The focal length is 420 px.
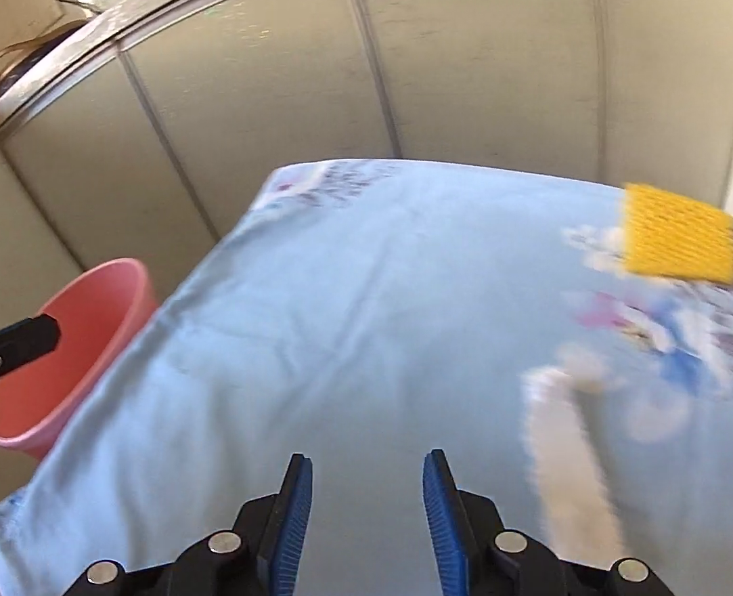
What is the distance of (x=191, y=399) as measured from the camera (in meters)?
0.226

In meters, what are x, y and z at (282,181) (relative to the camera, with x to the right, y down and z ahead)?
(-0.079, -0.113, 0.386)

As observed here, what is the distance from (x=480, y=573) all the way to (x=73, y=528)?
0.239m

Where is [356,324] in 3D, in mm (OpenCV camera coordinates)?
(-6, 15, 237)

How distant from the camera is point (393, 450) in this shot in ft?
0.580

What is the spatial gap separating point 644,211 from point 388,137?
1.800 feet

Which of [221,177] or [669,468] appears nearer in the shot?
[669,468]

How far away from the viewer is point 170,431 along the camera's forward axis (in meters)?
0.213

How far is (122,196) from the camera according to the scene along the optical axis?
2.425 feet

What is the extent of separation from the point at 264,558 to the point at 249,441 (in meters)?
0.137

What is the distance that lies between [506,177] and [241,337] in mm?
220

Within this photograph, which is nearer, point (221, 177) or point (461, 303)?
point (461, 303)

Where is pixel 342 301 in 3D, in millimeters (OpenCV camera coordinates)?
(-14, 2, 254)

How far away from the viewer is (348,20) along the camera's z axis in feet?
1.807

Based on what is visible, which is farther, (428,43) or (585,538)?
(428,43)

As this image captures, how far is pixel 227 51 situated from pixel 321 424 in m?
0.639

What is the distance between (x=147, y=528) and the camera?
16.9cm

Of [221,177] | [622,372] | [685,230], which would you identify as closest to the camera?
[622,372]

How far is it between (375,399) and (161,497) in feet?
0.414

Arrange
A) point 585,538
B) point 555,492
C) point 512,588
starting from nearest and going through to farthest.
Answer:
point 512,588
point 585,538
point 555,492

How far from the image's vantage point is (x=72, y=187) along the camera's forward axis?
27.84 inches

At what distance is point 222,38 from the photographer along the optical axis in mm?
557

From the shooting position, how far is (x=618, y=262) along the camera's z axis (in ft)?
0.726
